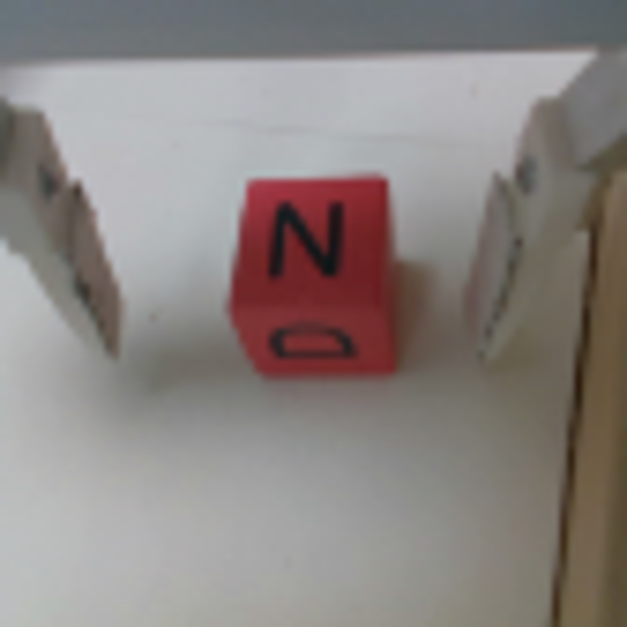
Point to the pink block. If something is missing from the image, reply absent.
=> (309,287)
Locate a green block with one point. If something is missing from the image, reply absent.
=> absent
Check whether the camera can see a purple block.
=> no
